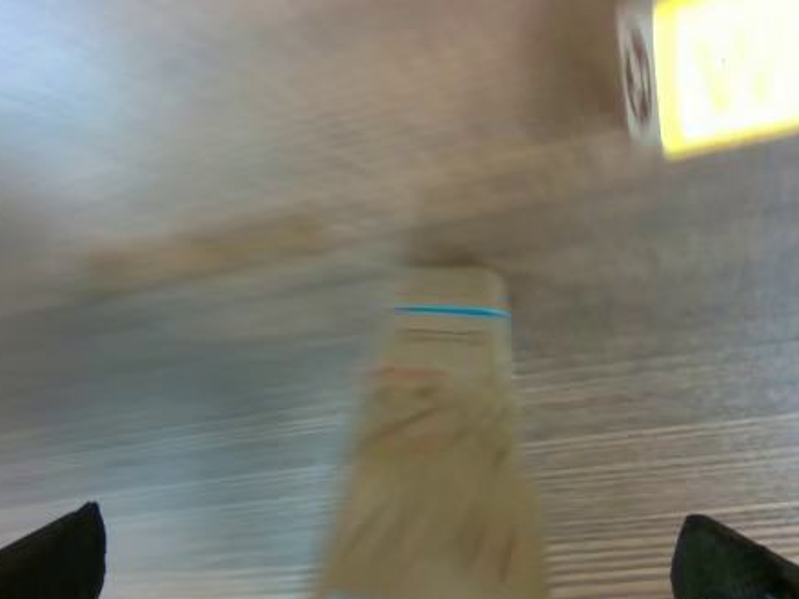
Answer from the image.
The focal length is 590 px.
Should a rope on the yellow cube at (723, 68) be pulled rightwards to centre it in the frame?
no
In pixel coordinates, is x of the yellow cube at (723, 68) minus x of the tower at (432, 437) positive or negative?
positive
